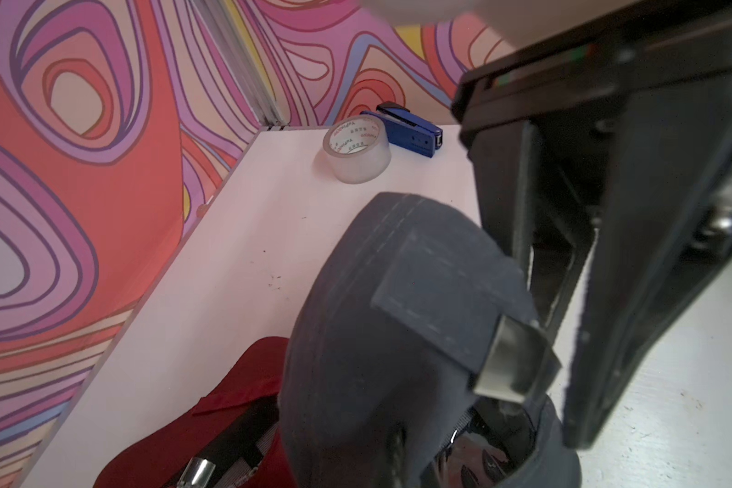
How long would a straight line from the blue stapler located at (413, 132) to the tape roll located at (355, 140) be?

approx 93 mm

